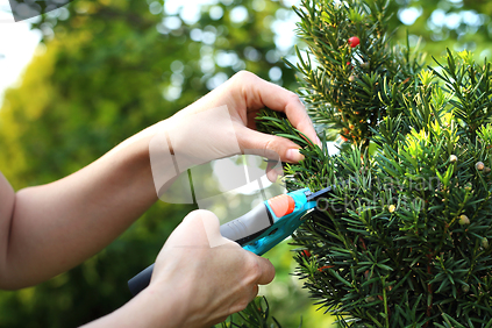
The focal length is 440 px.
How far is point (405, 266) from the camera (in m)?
0.339
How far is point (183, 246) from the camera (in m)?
0.379
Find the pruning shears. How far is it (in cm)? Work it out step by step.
Position in the image: (258, 226)
Opposite edges: (130, 289), (330, 191)
Span in pixels = √((330 − 130)² + (289 − 191)²) = 223 px
Actual span ≈ 19.5 cm
Distance = focal length × actual span ÷ span in pixels = 440 × 19.5 ÷ 223 = 38.5 cm
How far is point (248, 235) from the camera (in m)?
0.391
